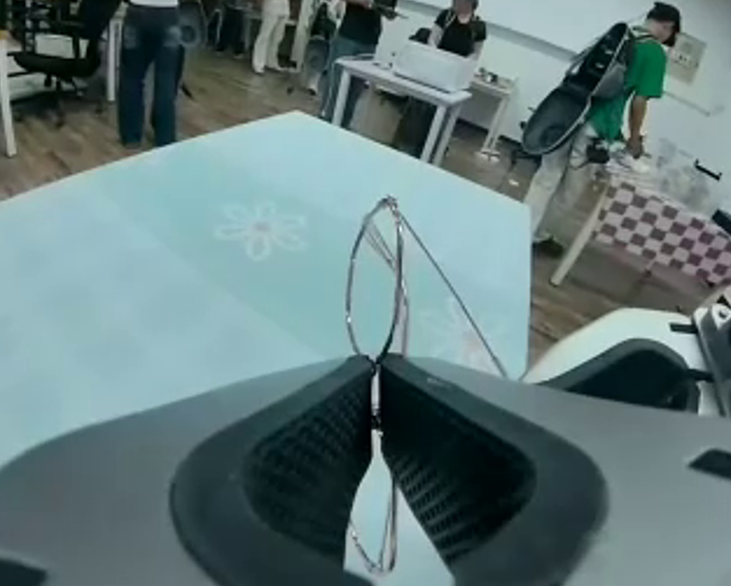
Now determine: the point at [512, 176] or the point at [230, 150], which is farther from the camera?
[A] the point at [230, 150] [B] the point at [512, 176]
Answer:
B
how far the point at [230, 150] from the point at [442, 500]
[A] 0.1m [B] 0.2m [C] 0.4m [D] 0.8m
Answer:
D
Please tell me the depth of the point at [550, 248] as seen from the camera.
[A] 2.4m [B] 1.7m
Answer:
A
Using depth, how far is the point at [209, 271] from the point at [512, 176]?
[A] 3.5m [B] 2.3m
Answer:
A
